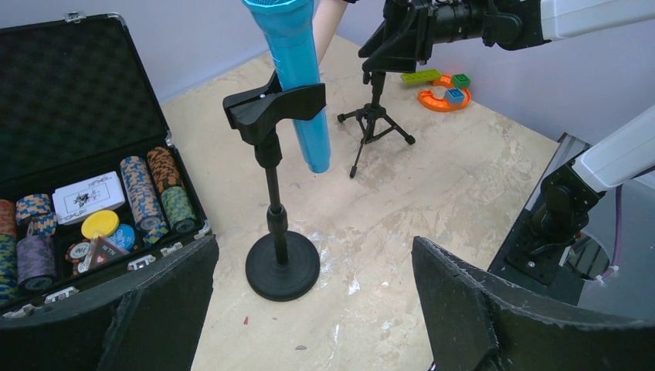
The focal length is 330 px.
What is the depth value of pixel [543, 23]? 15.8 inches
How far is pixel [306, 145] from pixel [409, 136]? 15.2 inches
Can you tell me which is farther away, pixel [306, 145] or pixel [75, 84]? pixel [75, 84]
Can you tell how far pixel [218, 122] is from the camera? 27.0 inches
Estimate how far from the lens pixel [293, 99] is. 10.6 inches
Let me know the depth of pixel [409, 136]. 26.4 inches
How far back from the lens is pixel [208, 120]? 27.1 inches
distance from pixel [543, 23] to pixel [218, 122]? 22.6 inches
